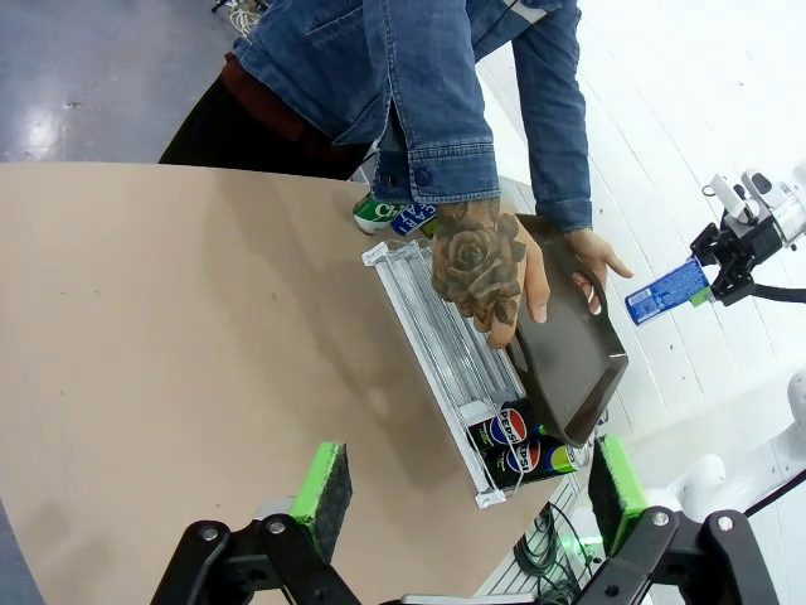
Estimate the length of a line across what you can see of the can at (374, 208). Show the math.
Physical size: about 5.2 cm
Opposite edges: (364, 198), (390, 223)
Apparent size = sqrt((390 - 364)^2 + (223 - 198)^2) = 36 px
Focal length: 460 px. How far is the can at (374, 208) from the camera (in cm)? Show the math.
Depth = focal length * physical size / apparent size = 460 * 5.2 / 36 = 66.4 cm
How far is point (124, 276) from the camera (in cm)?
35.6
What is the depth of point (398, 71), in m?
0.367
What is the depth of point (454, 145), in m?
0.379
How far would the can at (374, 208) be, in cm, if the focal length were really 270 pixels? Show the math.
Depth = focal length * physical size / apparent size = 270 * 5.2 / 36 = 39.0 cm
